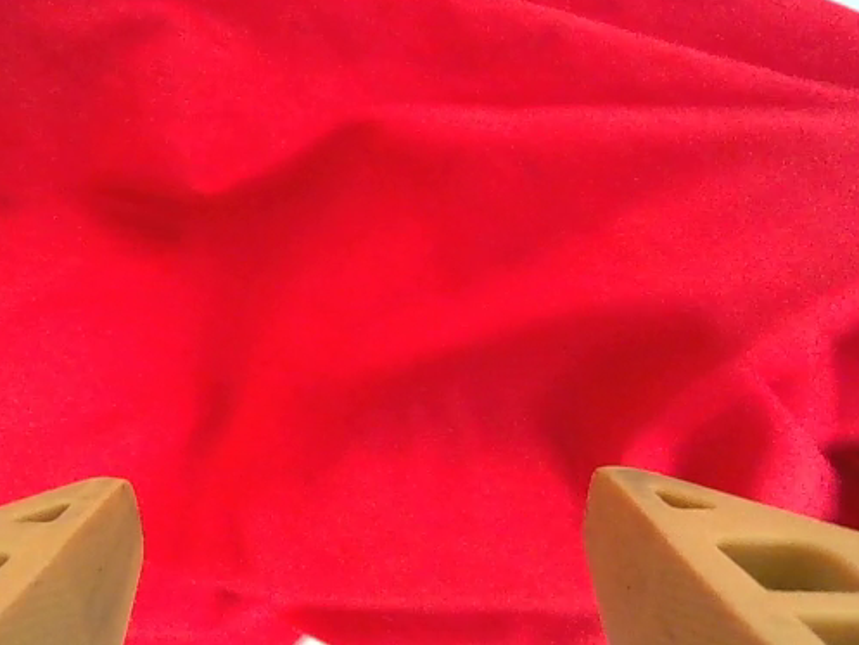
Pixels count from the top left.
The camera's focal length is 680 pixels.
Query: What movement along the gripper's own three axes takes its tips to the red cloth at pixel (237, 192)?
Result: Go 1.3 in left, 0.3 in up and 4.1 in forward.
